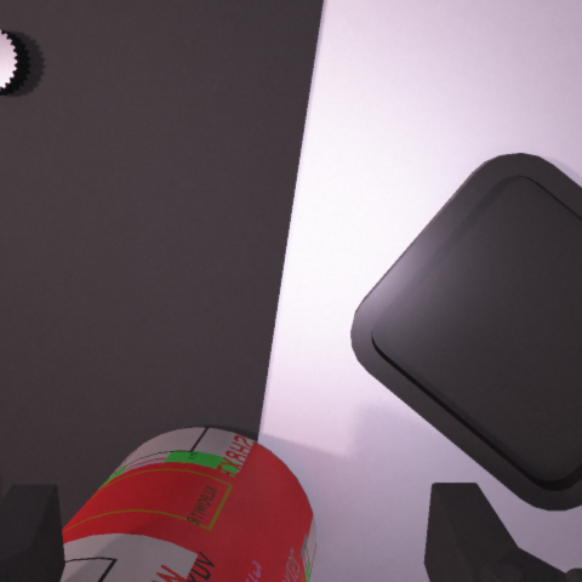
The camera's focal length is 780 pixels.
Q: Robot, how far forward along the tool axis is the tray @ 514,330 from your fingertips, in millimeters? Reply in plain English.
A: The tray @ 514,330 lies ahead of the gripper tips, along the gripper axis, by 88 millimeters.
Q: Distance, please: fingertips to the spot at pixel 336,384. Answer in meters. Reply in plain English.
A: The straight-line distance between the gripper tips and the spot at pixel 336,384 is 0.102 meters.
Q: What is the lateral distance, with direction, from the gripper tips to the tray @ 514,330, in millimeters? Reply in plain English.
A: The side offset from the fingertips to the tray @ 514,330 works out to 83 millimeters to the right.
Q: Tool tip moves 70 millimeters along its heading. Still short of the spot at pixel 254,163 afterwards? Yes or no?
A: Yes.
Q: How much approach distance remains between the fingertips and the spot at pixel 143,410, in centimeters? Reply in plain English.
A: The remaining forward travel before the fingers are even with the spot at pixel 143,410 is 10.3 centimeters.
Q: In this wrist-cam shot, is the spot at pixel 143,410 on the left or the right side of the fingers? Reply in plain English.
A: The spot at pixel 143,410 lies to the gripper's left.
